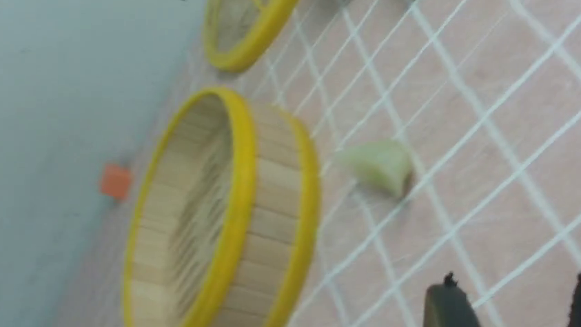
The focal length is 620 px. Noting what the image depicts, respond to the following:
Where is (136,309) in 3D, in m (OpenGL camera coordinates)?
(-0.134, -0.127, -0.536)

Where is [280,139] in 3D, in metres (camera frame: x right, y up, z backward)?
(-0.007, 0.017, -0.454)

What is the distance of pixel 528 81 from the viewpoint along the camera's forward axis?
1.037 feet

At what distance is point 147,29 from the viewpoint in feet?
2.646

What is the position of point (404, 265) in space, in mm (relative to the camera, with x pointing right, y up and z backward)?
(64, -57, -354)

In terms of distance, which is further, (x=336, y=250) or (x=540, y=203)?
(x=336, y=250)

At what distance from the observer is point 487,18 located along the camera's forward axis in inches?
14.02

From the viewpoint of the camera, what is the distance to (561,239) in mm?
273

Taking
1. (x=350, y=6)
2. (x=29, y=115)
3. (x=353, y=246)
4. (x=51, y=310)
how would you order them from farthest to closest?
(x=51, y=310), (x=29, y=115), (x=350, y=6), (x=353, y=246)

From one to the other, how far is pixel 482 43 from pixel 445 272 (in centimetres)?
12.8

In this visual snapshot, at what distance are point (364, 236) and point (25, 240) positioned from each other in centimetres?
76.2

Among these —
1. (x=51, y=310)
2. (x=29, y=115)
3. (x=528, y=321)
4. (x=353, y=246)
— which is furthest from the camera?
(x=51, y=310)

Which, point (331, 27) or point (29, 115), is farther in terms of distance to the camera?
point (29, 115)

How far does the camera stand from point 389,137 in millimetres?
401

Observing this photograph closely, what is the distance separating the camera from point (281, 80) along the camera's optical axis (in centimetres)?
55.5

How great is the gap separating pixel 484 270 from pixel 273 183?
16.6 centimetres

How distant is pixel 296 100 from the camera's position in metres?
0.521

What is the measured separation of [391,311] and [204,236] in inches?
8.41

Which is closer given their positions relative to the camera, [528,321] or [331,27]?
[528,321]

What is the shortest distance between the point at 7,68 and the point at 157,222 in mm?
359

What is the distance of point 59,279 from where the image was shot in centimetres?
104.7

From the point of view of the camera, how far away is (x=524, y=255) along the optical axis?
28.7 centimetres

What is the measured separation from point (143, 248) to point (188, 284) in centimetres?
8.5
